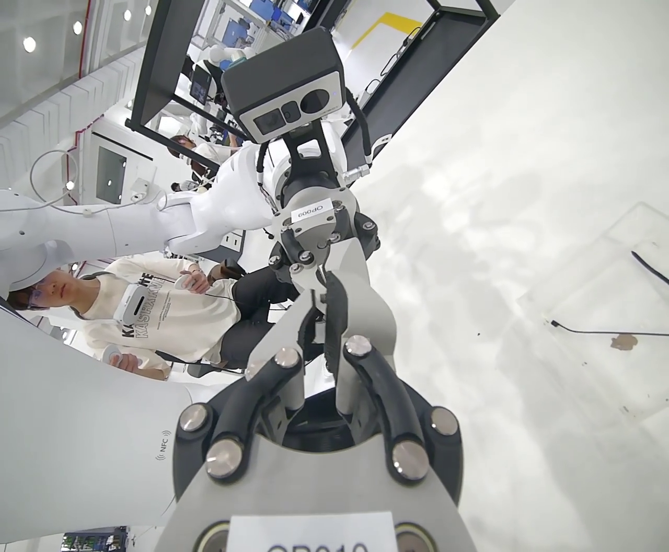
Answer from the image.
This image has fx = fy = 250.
please estimate depth for the surface at (402,19)
I need it in cm. Answer: ~163.0cm
What's the depth of the surface at (541,173) in this frame (cm)? Answer: ~21.8cm
Work out how far the surface at (438,125) is from the camera's viewpoint. I need it in cm. Answer: ~33.9cm
How far would I have to move to get from the surface at (389,251) to the surface at (355,380) in a straight line (cm)? Answer: ~28.7cm
How far back from the lens is the surface at (389,251) (cm)? Answer: ~35.0cm
Estimate the distance between the camera and the surface at (545,267). I need it in cm. Answer: ~19.7cm
For the log: distance between the surface at (526,422) and the surface at (438,125) (cm)? Answer: ~35.8cm
